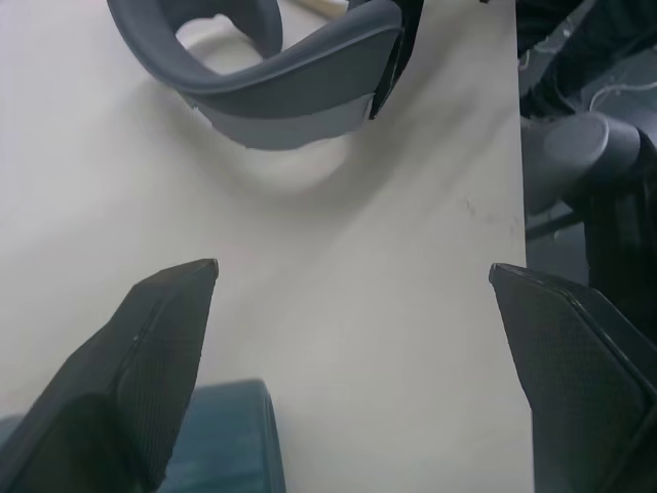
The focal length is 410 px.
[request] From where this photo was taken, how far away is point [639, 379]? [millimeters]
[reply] 57
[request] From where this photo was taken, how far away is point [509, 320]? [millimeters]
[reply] 91
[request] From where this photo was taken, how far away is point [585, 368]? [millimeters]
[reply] 66
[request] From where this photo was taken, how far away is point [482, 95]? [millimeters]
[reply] 286
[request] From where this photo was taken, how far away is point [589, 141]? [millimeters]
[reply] 412
